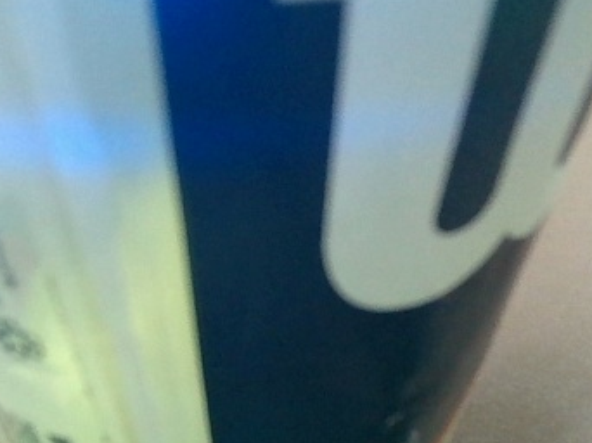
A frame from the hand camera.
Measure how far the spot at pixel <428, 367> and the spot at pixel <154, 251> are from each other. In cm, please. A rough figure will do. approx 4 centimetres
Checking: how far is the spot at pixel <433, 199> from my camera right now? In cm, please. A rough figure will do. Approximately 6 centimetres.
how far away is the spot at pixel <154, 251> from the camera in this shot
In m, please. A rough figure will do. The camera is 0.06 metres from the spot at pixel <154, 251>.
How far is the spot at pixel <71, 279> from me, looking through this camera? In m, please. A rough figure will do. I'd estimate 0.07 metres.
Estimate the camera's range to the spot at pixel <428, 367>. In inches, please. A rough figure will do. It's about 3 inches away.
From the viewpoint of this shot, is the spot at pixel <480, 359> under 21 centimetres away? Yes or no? yes
